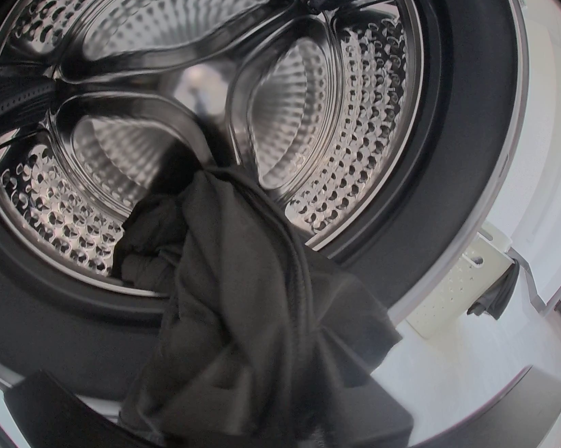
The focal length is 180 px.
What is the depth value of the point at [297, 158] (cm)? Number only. 35.7
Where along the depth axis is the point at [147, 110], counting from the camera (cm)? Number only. 18.0
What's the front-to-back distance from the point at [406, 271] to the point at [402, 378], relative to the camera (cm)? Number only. 16.0
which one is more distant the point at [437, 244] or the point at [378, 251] point at [378, 251]
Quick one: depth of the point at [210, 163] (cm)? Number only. 25.8
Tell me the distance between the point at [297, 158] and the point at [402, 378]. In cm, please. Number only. 54.8
